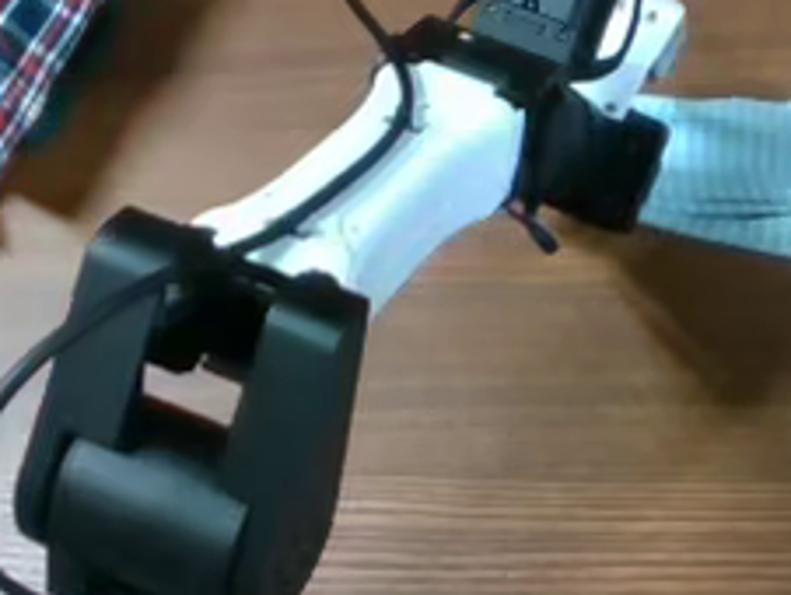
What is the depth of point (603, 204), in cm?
86.4
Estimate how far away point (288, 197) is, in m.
0.567
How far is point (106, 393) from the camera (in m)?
0.524
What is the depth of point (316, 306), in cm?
51.4
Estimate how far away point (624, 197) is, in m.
0.861
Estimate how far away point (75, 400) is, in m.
0.526
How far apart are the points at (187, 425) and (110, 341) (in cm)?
4.1
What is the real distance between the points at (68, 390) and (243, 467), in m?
0.065
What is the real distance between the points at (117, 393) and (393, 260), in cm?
12.0
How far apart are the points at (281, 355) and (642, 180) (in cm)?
37.9
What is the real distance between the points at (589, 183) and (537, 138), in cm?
15.6
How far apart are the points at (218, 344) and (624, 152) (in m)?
0.354
